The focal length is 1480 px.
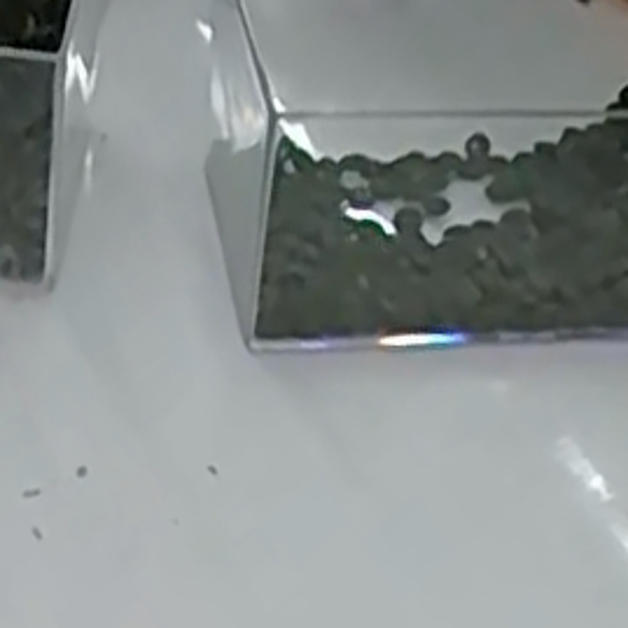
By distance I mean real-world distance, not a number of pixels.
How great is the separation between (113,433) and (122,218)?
8.5 centimetres

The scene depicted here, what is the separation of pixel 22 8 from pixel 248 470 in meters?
0.145

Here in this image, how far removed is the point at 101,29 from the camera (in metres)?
0.478

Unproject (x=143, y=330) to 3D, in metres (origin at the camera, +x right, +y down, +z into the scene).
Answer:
(-0.043, 0.004, 0.377)

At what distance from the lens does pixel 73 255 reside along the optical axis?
0.393 m

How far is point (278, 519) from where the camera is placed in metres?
0.336

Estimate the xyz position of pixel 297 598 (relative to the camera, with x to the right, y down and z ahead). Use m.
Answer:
(-0.004, 0.062, 0.319)

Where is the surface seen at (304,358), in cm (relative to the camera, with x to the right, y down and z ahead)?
(-0.2, 1.1, 37.1)

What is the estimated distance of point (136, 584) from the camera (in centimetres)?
31.5

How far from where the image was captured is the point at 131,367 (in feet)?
1.196

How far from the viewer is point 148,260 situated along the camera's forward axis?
397 millimetres

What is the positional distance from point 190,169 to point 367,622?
160 mm

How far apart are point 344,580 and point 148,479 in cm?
5.1

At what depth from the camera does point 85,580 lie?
12.44 inches

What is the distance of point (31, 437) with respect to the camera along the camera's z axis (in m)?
0.342

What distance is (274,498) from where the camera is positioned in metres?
0.340

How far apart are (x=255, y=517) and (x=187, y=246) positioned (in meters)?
0.095

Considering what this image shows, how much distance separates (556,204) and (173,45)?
130 millimetres
